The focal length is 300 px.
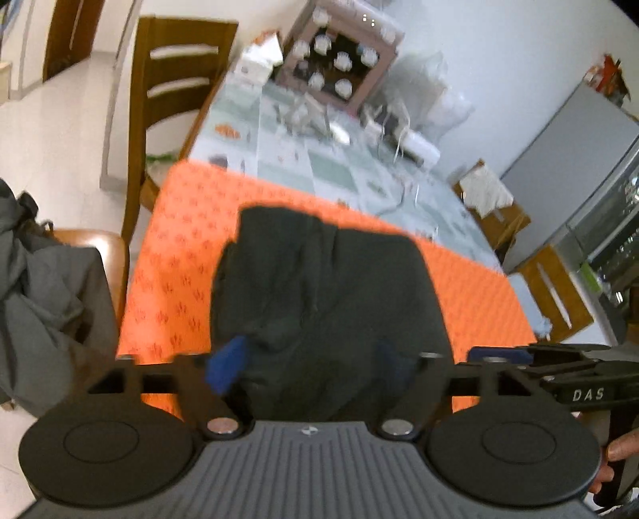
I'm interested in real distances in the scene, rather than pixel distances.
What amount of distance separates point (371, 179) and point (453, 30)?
0.888 metres

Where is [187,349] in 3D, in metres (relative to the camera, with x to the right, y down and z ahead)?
(-0.091, 0.060, 0.199)

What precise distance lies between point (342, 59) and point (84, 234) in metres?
0.812

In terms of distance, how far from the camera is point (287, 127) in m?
0.552

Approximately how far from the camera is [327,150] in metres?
0.567

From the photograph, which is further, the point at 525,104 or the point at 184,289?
the point at 525,104

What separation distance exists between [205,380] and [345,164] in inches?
21.51

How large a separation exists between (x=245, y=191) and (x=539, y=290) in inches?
51.21

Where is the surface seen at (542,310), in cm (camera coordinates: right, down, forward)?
(100.4, 18.4, 100.2)

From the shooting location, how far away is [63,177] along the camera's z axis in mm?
1048

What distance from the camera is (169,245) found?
248 millimetres

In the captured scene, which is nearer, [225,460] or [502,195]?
[225,460]

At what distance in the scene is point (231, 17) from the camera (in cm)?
70.2

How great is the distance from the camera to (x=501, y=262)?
1052 millimetres

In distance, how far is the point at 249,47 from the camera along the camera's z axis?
62.5 cm

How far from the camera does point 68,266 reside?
1.445 ft

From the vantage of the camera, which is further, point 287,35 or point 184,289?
point 287,35

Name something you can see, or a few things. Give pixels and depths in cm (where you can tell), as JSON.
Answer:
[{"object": "orange mat", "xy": [180, 256], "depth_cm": 24.7}, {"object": "framed box", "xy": [340, 64], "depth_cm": 70.0}, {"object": "black garment", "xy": [328, 296]}, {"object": "grey cabinet", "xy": [567, 160]}]
